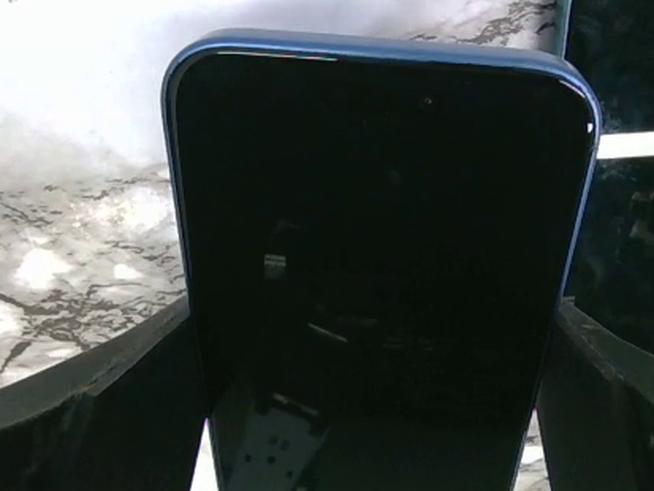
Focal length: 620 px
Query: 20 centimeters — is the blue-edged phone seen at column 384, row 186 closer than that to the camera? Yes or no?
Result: Yes.
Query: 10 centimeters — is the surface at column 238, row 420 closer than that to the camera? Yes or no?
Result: No.
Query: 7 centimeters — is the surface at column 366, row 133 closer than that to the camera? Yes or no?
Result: No.
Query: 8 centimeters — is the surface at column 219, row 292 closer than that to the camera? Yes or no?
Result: No.
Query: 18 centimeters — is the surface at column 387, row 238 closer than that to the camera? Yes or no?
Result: Yes.
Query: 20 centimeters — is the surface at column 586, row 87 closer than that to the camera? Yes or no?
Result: Yes.
